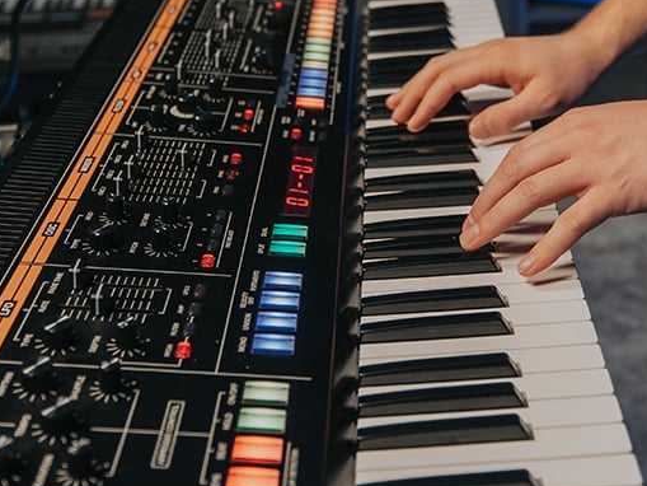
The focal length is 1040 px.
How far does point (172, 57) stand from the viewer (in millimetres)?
1245

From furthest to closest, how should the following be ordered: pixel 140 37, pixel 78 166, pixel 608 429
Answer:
pixel 140 37 → pixel 78 166 → pixel 608 429

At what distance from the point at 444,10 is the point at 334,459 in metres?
0.82

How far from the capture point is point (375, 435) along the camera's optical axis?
2.48 ft

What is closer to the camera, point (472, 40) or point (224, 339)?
point (224, 339)

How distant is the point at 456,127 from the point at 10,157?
1.50 feet

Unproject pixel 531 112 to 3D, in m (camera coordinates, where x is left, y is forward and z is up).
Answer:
(-0.22, 1.08, 0.14)

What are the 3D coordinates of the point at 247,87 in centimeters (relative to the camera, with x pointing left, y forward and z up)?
(9, 119, 18)

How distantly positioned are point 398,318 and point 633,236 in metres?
1.97

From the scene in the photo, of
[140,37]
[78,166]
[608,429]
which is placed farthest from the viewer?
[140,37]

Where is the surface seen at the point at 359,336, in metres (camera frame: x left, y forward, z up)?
(-0.03, 0.86, -0.08)

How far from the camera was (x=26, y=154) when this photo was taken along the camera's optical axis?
41.4 inches

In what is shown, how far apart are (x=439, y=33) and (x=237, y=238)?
52 centimetres

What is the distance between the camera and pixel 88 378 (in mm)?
789

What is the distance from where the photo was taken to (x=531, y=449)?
2.40ft

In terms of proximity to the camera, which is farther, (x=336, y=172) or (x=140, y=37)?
(x=140, y=37)

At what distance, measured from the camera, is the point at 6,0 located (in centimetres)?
283

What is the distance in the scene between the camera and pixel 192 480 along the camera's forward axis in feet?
2.32

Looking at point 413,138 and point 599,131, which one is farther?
point 413,138

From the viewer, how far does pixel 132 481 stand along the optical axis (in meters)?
0.71

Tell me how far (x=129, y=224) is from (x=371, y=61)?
473 millimetres

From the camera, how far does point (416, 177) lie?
1044 millimetres

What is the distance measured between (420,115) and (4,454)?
57 centimetres
